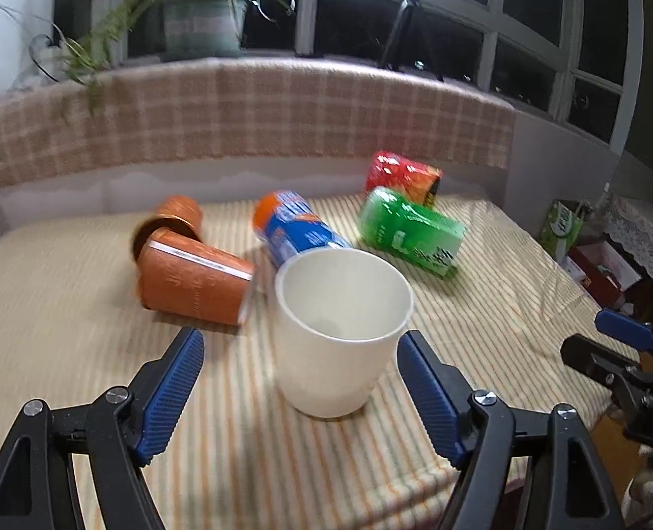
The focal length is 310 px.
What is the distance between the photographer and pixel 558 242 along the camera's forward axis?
68.2 centimetres

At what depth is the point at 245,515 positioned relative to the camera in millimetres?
136

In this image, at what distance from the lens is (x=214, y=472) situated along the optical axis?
0.509ft

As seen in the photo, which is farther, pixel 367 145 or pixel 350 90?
pixel 367 145

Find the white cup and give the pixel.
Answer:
[337, 336]

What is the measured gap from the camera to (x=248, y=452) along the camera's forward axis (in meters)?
0.171

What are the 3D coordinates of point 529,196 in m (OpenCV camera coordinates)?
(0.503, -0.161, 0.643)

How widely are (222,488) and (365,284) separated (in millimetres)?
157

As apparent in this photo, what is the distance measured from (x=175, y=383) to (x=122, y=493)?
0.141 feet

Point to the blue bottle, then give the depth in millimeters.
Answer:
(296,234), 269 millimeters

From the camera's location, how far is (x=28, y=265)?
0.255 metres

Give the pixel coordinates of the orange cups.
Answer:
[194, 280]

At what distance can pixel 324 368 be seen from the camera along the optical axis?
15.4cm

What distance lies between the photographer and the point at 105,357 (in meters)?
0.200

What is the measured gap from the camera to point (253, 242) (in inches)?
13.76

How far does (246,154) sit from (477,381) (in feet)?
1.277

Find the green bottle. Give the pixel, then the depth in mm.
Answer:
[407, 232], 332 mm

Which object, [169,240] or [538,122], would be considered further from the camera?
[538,122]

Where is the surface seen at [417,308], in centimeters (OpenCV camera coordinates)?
(9.0, 4.3, 29.9)

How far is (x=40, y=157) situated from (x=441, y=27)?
147.0 cm

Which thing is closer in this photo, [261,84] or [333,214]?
[261,84]

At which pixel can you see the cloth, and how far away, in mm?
[41,336], 192 mm
